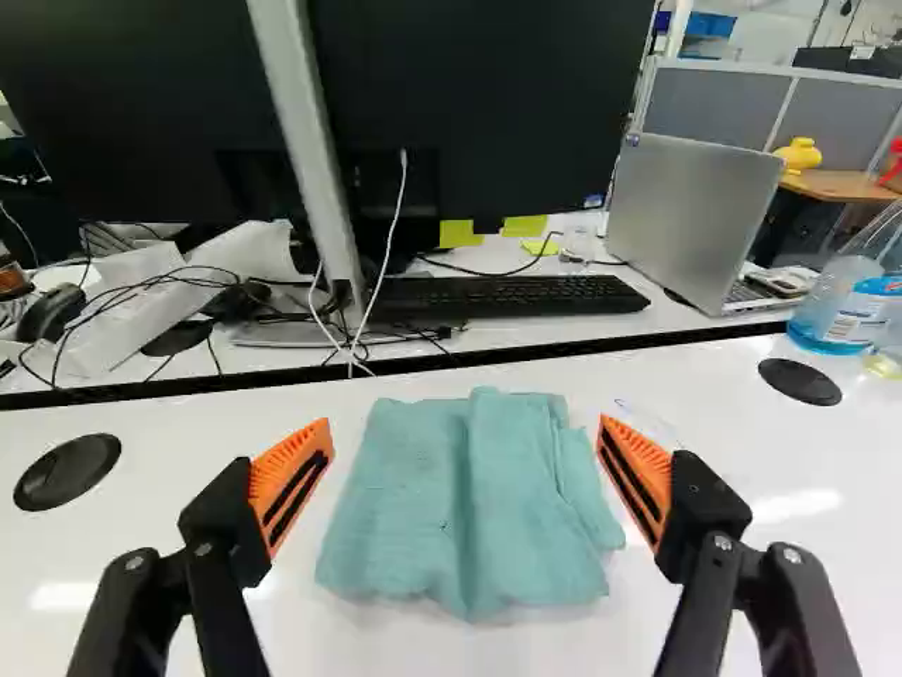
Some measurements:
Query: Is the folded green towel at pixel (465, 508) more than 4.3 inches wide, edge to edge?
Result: Yep
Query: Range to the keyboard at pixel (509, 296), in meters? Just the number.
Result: 0.53
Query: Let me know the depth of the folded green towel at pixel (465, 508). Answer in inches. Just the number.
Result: 11
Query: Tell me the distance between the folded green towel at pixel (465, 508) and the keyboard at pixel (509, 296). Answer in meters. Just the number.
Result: 0.34
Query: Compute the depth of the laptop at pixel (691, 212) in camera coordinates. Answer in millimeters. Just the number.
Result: 525
